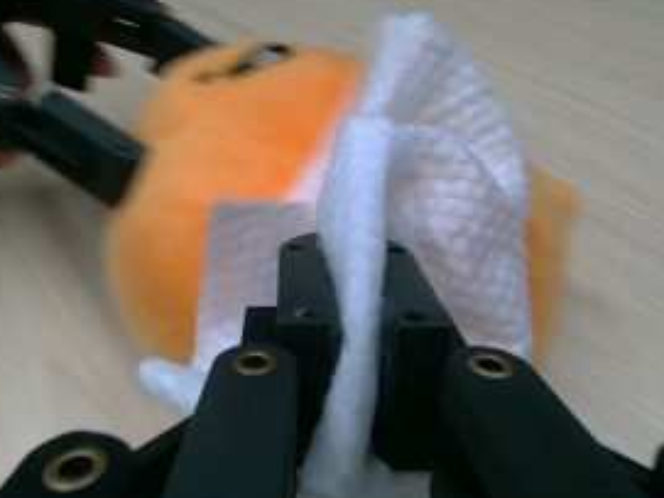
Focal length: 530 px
Q: Find the depth of the white wet wipe at column 434, row 202.
A: Around 11.3 cm.
Q: Find the depth of the spot at column 37, row 67.
A: Around 36.1 cm.
Q: Find the depth of the spot at column 430, row 442.
A: Around 7.7 cm.
Q: Find the depth of the spot at column 153, row 33.
A: Around 19.2 cm.
